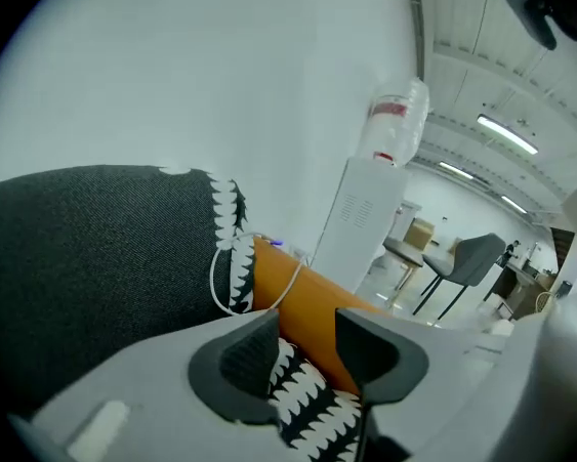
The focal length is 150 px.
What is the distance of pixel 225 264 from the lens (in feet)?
0.770

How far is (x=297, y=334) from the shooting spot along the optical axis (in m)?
0.206

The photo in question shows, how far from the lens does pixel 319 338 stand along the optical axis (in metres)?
0.187

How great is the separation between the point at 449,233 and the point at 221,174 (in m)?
7.119

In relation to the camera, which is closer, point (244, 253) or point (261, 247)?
point (244, 253)

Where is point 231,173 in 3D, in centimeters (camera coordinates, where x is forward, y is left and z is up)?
(28.9, 11.3, 11.2)

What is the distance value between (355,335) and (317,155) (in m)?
0.510

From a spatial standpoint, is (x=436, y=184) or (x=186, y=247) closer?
(x=186, y=247)

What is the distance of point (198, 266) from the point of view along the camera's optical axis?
20.1 centimetres

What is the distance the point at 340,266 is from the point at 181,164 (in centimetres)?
75.3

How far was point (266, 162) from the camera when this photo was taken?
341 mm

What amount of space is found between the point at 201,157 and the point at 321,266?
0.753m

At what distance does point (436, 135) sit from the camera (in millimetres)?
2576

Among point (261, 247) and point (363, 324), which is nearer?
point (363, 324)

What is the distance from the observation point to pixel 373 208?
614 mm

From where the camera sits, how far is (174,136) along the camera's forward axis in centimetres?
18.5

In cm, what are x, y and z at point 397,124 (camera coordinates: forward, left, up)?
(51.1, -46.4, 47.9)

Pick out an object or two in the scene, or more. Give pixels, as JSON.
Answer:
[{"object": "blanket", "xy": [312, 412]}]
